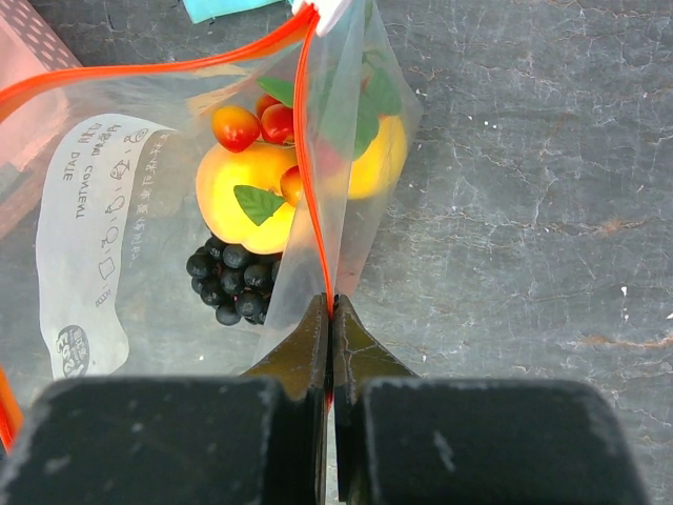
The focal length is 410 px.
Q1. In this picture, how far from the camera is pixel x=443, y=305? Tell me briefly.
A1. Along the camera's viewing axis, pixel x=443, y=305 is 36.0 centimeters out.

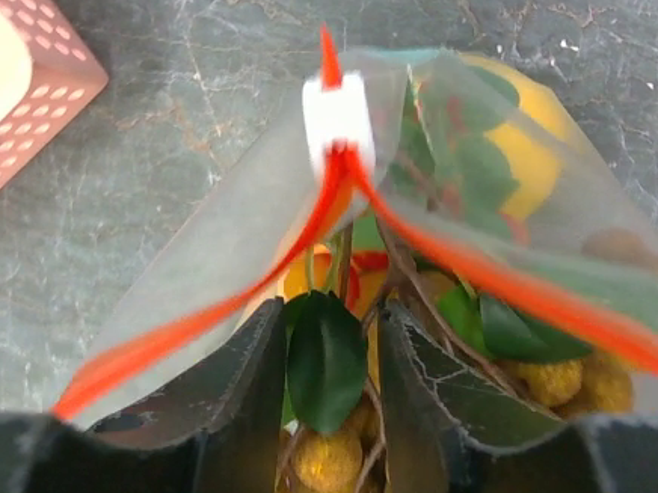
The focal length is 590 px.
Q2. In this picture, how far from the camera is pixel x=80, y=314? Tell me briefly.
A2. Along the camera's viewing axis, pixel x=80, y=314 is 36.8 centimeters out.

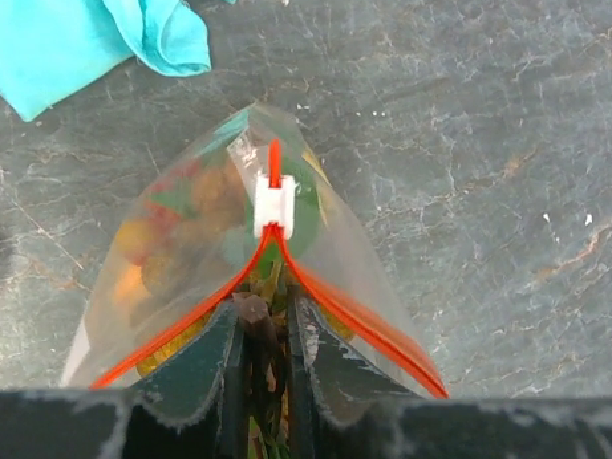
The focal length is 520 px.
Q3. In this picture, how far from the camera is pixel x=538, y=29? Tell me briefly.
A3. Along the camera's viewing axis, pixel x=538, y=29 is 44.4 centimeters out.

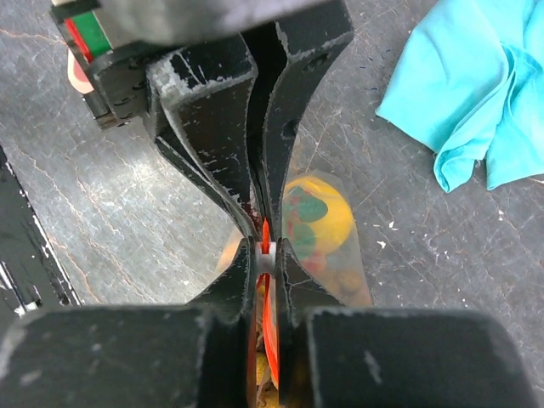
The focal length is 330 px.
Q4. In this picture, how far from the camera is pixel x=204, y=87? Tell me briefly.
A4. Along the camera's viewing axis, pixel x=204, y=87 is 7.1 centimeters out.

